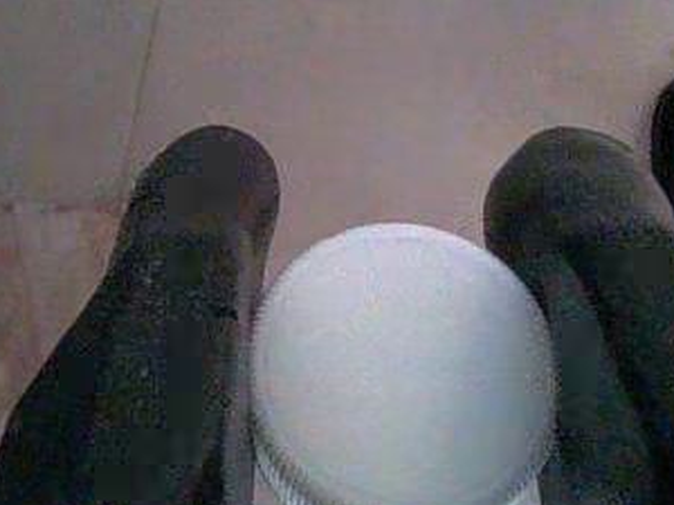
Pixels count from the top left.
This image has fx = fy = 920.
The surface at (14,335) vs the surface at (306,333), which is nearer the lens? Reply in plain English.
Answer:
The nearer one is the surface at (306,333).
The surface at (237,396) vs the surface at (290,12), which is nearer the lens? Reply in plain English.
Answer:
The nearer one is the surface at (237,396).
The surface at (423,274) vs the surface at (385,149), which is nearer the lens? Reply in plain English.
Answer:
The nearer one is the surface at (423,274).
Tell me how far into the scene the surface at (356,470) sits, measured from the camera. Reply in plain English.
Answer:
Looks like 7.6cm.
